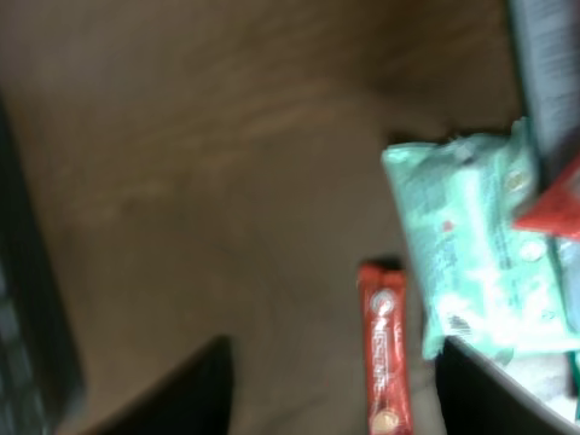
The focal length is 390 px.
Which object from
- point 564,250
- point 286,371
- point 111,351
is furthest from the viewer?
point 111,351

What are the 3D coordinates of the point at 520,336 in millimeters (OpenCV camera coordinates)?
(128, 66, 204)

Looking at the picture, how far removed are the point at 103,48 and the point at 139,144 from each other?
8.3 centimetres

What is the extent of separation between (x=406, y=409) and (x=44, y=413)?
30.1cm

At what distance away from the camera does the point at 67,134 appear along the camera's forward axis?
358mm

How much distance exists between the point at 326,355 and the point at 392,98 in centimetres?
17.9

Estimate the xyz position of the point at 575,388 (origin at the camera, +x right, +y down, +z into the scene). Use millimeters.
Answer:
(164, 98, 207)

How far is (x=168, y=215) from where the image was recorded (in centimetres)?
32.0

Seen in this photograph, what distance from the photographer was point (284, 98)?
26.8cm

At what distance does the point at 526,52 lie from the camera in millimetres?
197

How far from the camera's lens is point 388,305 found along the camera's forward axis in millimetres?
245

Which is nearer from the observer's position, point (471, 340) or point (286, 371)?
point (471, 340)

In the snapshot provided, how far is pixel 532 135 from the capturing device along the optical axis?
200 mm

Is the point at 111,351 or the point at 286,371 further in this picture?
the point at 111,351

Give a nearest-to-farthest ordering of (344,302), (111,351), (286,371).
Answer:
(344,302), (286,371), (111,351)

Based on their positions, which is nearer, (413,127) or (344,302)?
(413,127)

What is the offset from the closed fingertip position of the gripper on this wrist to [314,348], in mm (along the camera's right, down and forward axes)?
(9, 59, 183)

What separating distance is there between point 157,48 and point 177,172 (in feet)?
0.309

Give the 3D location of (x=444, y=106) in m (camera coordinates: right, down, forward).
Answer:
(0.092, -0.066, 0.225)

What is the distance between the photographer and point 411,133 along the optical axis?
0.769 feet

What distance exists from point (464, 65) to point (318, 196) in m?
0.120

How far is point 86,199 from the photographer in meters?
0.356

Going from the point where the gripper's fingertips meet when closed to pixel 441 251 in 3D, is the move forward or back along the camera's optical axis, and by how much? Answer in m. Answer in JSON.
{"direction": "forward", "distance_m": 0.116}

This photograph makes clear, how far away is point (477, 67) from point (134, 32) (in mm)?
255

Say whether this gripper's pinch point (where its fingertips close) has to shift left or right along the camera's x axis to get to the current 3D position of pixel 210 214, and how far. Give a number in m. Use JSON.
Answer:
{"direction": "left", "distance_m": 0.068}

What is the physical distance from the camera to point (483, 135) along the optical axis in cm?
21.0

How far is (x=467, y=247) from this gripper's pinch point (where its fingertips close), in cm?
14.3
